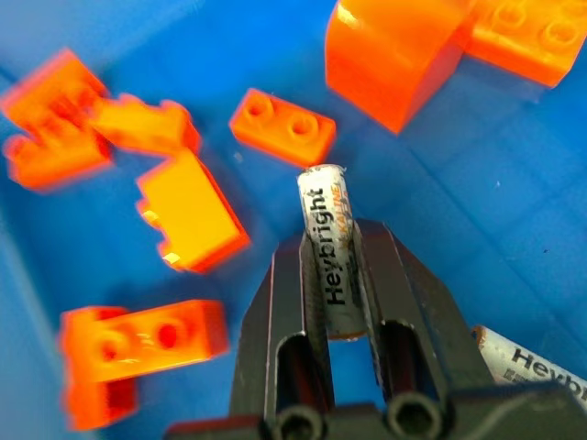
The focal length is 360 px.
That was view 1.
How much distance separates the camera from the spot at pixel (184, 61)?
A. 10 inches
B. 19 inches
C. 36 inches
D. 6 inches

D

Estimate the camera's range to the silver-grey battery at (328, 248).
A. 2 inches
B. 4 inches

B

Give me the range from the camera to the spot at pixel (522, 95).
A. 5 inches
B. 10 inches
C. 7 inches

A

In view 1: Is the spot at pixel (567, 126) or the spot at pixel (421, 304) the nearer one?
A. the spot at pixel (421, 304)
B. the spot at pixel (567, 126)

A

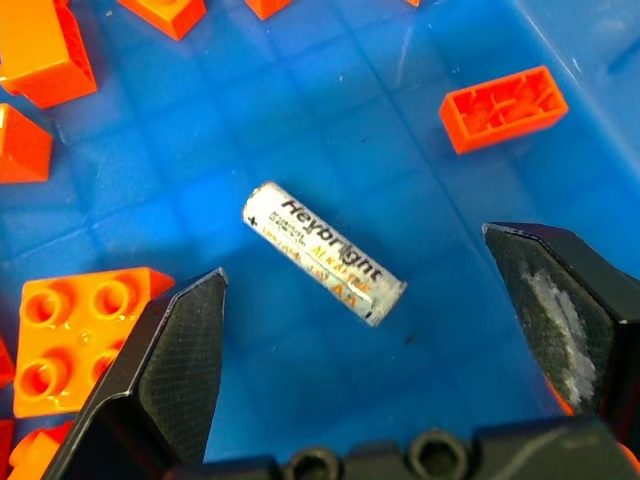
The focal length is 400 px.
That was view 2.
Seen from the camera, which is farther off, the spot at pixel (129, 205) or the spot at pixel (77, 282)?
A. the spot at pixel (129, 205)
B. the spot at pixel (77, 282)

A

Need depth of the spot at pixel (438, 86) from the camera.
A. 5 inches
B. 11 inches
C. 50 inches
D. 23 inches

A

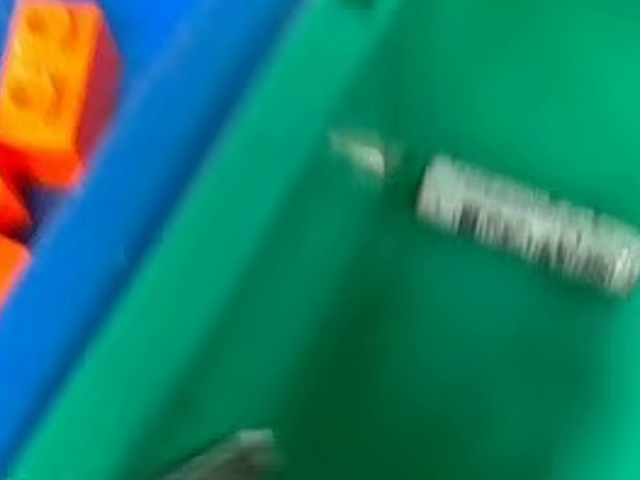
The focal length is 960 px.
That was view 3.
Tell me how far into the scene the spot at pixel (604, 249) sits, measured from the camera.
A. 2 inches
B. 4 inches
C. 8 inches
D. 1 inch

C

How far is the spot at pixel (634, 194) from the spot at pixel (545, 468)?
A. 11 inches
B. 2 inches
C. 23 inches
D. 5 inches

B

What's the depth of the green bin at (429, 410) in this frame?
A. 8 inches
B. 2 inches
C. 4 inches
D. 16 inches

A

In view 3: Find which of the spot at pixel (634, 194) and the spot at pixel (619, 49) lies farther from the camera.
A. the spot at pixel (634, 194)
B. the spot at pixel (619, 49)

A

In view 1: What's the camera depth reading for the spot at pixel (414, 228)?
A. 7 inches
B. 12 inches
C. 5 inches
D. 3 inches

C

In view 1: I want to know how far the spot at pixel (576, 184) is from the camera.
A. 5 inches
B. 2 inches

A

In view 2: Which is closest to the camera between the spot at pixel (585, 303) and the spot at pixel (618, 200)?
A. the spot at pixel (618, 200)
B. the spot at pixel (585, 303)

B

